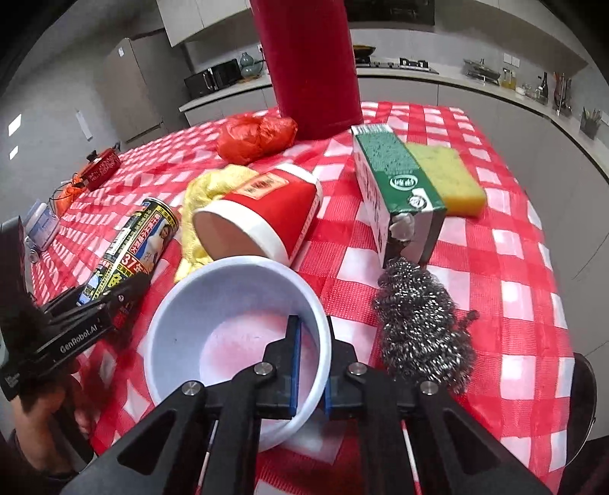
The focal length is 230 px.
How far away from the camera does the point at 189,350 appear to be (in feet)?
0.37

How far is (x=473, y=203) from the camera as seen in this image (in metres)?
0.16

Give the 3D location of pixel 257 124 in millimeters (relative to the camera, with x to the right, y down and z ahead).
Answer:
(-66, -186, 270)

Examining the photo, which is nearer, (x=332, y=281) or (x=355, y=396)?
(x=355, y=396)

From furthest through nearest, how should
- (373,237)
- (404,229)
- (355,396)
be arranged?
(373,237) → (404,229) → (355,396)

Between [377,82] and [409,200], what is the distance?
1501 millimetres

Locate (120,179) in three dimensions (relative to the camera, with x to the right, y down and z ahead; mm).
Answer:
(-526, -234, 472)

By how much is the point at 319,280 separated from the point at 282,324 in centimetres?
4.7

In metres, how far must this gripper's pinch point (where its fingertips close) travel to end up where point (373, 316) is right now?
0.04

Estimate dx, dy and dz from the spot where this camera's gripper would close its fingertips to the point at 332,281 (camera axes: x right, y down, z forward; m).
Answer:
(0.017, -0.024, 0.028)

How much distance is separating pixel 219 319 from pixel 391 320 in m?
0.10

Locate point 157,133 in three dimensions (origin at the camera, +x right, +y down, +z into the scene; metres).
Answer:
(-1.404, -1.213, 1.612)

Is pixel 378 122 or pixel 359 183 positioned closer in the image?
pixel 359 183

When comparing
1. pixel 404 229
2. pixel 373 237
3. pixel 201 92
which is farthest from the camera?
pixel 201 92

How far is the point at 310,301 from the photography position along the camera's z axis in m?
0.10

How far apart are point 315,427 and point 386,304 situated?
0.254ft

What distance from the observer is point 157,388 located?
7.9 cm

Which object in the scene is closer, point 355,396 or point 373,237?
point 355,396

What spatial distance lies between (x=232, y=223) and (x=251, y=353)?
7.2 cm

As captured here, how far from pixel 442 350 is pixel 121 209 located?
48.7cm

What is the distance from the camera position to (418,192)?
0.12m

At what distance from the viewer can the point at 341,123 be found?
282 millimetres

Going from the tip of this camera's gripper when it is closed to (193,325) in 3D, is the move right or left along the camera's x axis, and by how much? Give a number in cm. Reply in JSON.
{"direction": "left", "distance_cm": 6.5}

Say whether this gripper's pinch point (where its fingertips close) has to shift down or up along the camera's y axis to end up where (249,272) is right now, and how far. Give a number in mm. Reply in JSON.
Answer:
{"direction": "up", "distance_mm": 31}

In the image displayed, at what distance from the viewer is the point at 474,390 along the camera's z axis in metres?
0.09

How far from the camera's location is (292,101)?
26.8cm

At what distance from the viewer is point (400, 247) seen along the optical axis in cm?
13.4
